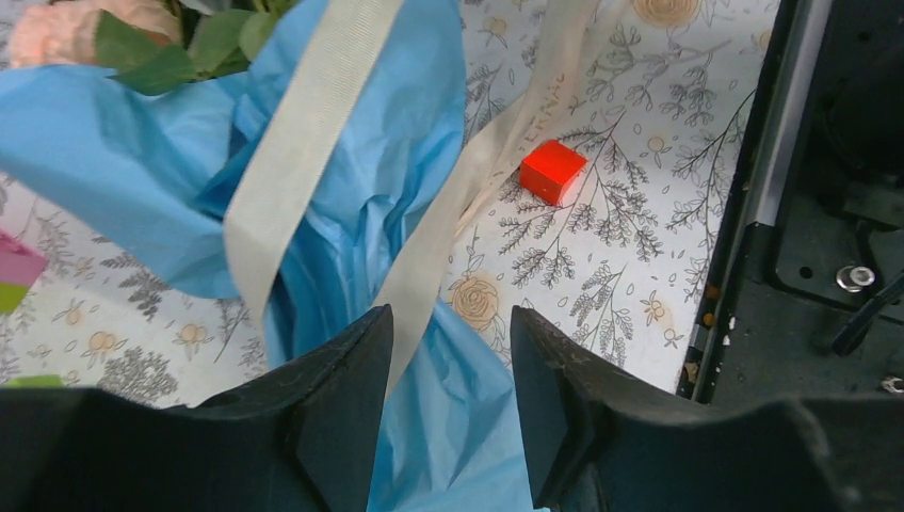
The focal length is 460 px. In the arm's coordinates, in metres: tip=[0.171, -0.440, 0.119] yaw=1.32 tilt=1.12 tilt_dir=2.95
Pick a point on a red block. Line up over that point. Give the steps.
Red block: at (553, 164)
Going straight down, the gripper lands at: (462, 333)
Error right in the image ~ 0.046 m
Error up in the image ~ 0.090 m
Image right, in the arm's axes = (cos(yaw), sin(yaw)) = (cos(1.32), sin(1.32)) = (0.248, 0.969)
Image up, in the arm's axes = (-sin(yaw), cos(yaw)) = (-0.969, 0.248)
Move = error right * image right + error up * image up = 0.046 * (0.248, 0.969) + 0.090 * (-0.969, 0.248) = (-0.076, 0.067) m
New position = tip + move = (0.171, -0.440) + (-0.076, 0.067) = (0.095, -0.373) m
Length of the move = sqrt((-0.076)**2 + 0.067**2) = 0.101 m
Already lined up (within 0.02 m)? 0.101 >= 0.02, so no
